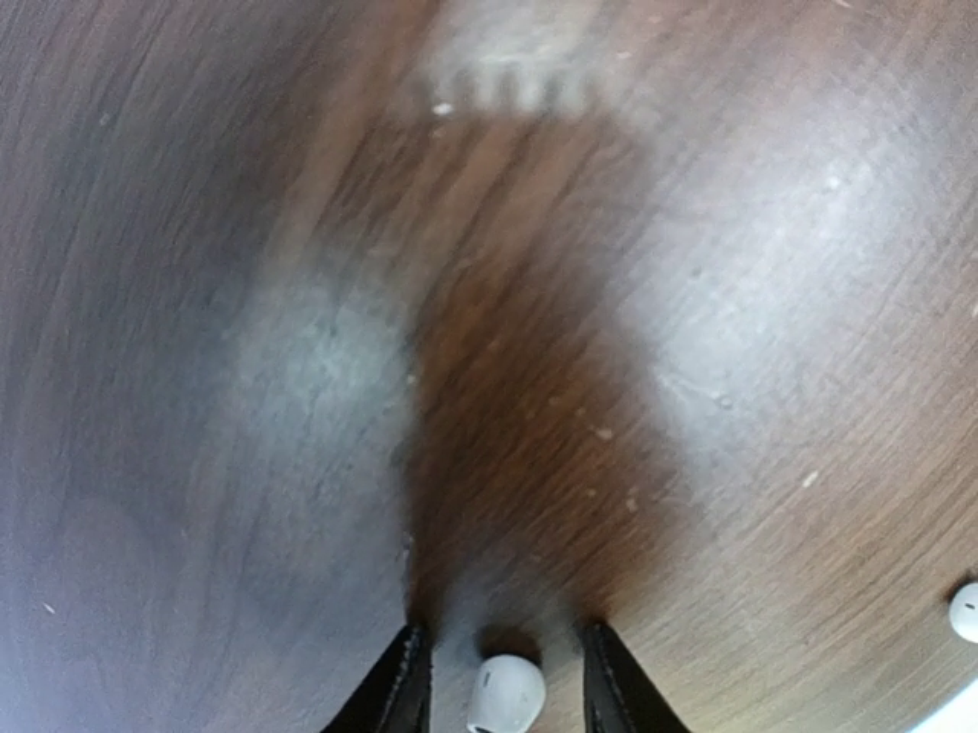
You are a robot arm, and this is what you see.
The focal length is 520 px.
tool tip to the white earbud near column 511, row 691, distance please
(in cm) Approx. 0.9 centimetres
